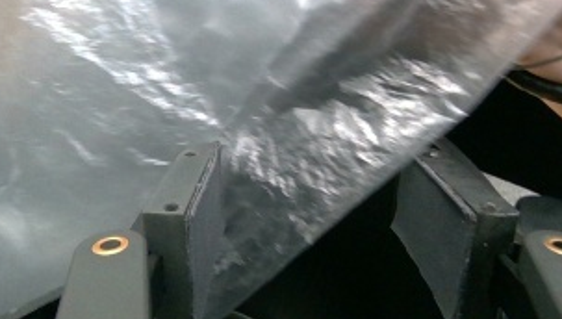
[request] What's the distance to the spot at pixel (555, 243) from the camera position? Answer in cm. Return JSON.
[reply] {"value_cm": 6.5}
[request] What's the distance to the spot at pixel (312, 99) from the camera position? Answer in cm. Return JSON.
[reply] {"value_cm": 11.2}
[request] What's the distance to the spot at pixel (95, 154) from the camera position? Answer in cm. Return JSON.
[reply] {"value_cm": 12.1}
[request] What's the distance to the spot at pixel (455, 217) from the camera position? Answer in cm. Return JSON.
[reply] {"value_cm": 7.5}
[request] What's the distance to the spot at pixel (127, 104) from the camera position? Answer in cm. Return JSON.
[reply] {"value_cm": 11.8}
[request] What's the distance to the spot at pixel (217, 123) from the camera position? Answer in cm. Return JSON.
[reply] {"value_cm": 11.6}
